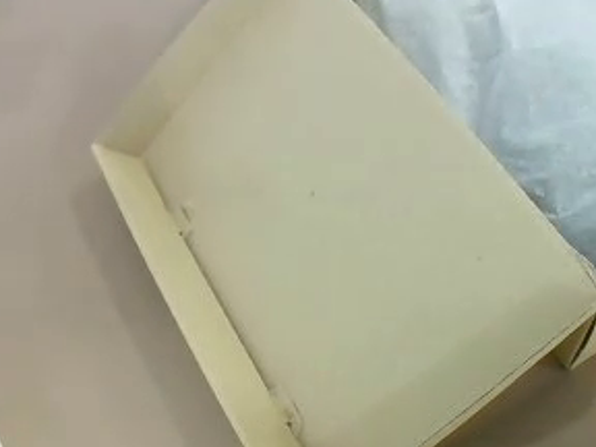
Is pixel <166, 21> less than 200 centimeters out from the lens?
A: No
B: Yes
B
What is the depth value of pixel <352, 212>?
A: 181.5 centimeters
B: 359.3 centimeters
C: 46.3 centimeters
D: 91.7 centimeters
C
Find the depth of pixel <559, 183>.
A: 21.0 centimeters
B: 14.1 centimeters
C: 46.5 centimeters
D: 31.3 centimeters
C
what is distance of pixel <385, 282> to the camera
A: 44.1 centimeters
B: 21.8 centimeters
A
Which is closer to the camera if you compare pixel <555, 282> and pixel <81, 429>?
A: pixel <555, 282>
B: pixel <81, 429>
A
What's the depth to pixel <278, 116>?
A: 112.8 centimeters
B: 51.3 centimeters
B
